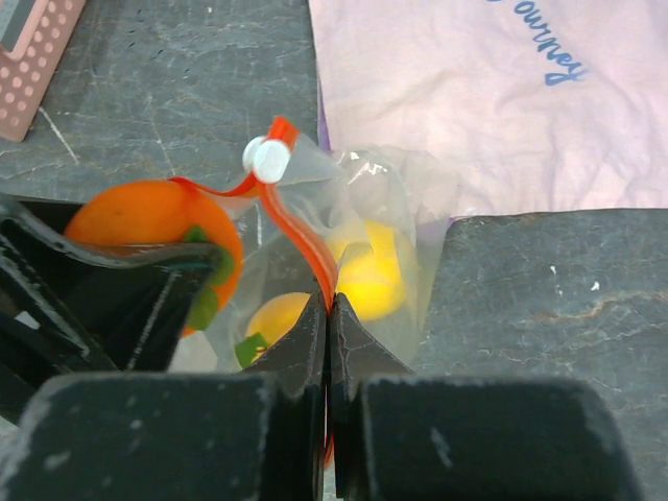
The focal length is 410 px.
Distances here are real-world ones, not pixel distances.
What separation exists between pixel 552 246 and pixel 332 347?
0.378 m

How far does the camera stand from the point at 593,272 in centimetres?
40.5

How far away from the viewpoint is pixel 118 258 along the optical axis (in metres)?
0.123

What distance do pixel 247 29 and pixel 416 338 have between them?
34.4 cm

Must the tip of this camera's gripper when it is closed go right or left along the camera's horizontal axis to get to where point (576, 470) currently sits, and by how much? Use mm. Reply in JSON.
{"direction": "right", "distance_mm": 20}

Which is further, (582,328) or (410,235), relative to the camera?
(582,328)

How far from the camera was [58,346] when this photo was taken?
11.8 centimetres

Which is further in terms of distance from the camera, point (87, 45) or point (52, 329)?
point (87, 45)

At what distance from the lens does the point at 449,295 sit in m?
0.391

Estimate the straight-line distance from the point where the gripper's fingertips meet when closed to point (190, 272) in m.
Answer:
0.067

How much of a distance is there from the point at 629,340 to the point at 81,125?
570 mm

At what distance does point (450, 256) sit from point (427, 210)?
2.00 inches

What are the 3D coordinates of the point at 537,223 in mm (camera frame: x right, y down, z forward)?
(203, -28, 405)

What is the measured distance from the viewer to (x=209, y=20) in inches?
15.70

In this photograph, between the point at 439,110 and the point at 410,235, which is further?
the point at 439,110

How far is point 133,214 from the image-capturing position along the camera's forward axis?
16.9cm

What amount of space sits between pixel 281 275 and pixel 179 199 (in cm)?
19.2

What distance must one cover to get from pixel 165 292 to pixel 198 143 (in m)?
0.259

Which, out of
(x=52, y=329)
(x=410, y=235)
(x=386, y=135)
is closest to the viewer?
(x=52, y=329)

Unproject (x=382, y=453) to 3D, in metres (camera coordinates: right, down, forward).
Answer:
(0.004, 0.015, 0.031)

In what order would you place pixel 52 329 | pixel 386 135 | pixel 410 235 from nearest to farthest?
pixel 52 329, pixel 410 235, pixel 386 135

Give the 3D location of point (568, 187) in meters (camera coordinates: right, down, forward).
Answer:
(0.233, -0.064, 0.402)

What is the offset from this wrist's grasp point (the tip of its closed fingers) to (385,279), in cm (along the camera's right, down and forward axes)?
(4.2, 0.4, 16.4)

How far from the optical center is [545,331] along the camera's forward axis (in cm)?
39.5

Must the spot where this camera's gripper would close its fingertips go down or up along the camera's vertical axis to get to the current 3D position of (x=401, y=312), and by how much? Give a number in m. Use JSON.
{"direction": "down", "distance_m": 0.038}

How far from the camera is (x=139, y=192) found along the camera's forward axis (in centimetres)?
17.7

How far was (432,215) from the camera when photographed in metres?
0.385
